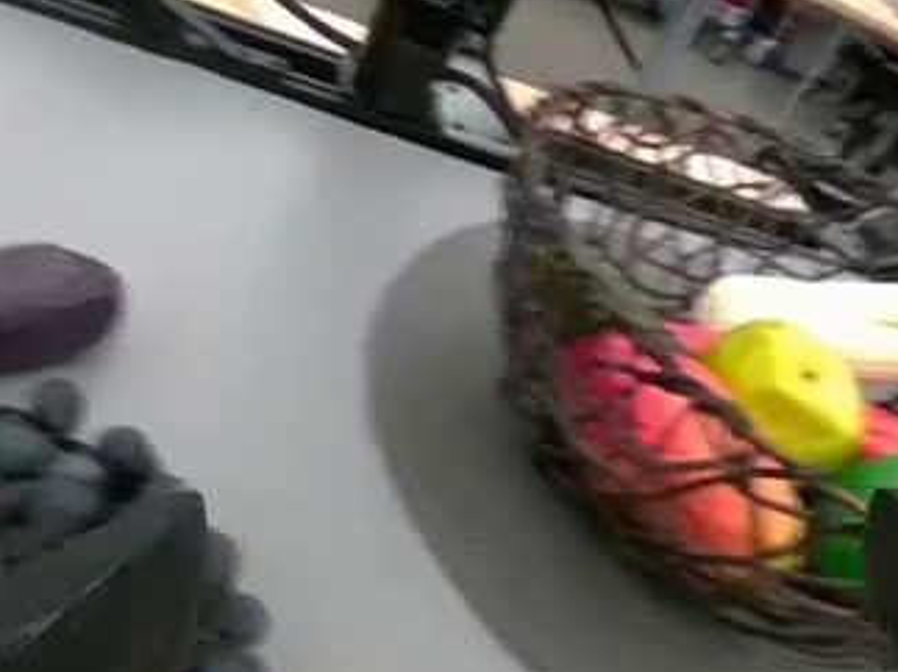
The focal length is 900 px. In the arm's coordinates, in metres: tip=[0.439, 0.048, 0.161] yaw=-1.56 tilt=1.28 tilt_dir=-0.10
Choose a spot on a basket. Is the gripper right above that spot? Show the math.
Basket: at (804, 398)
Where the gripper would land: below the image
Gap right in the image ~ 0.176 m
Gap up in the image ~ 0.201 m
Image right, in the arm's axes = (cos(yaw), sin(yaw)) = (cos(-1.56), sin(-1.56)) = (0.011, -1.000)
Image up, in the arm's axes = (-sin(yaw), cos(yaw)) = (1.000, 0.011)
Move = gap right * image right + gap up * image up = 0.176 * (0.011, -1.000) + 0.201 * (1.000, 0.011) = (0.203, -0.174) m
Goal = tip + move = (0.439, 0.048) + (0.203, -0.174) = (0.642, -0.126) m
Length of the move = sqrt(0.203**2 + (-0.174)**2) = 0.267 m
Lined up (within 0.02 m)? 0.267 >= 0.02, so no
